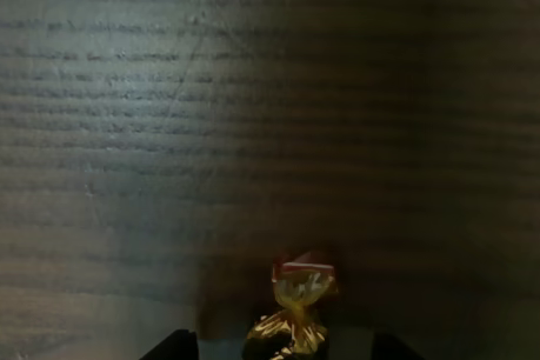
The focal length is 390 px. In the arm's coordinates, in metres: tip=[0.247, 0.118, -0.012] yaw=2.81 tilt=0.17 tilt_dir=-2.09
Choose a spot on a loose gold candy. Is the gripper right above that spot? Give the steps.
Loose gold candy: pixel (288, 353)
Spot straight below the gripper: (290, 333)
Error right in the picture ~ -0.001 m
Error up in the picture ~ 0.000 m
Picture right, in the arm's axes = (cos(yaw), sin(yaw)) = (cos(2.81), sin(2.81)) = (-0.946, 0.326)
Picture up, in the arm's axes = (-sin(yaw), cos(yaw)) = (-0.326, -0.946)
Move = error right * picture right + error up * picture up = -0.001 * (-0.946, 0.326) + 0.000 * (-0.326, -0.946) = (0.001, 0.000) m
Goal = tip + move = (0.247, 0.118) + (0.001, 0.000) = (0.248, 0.118) m
Distance to move = sqrt(0.001**2 + 0.000**2) = 0.001 m
Lined up (within 0.02 m)? 0.001 < 0.02, so yes
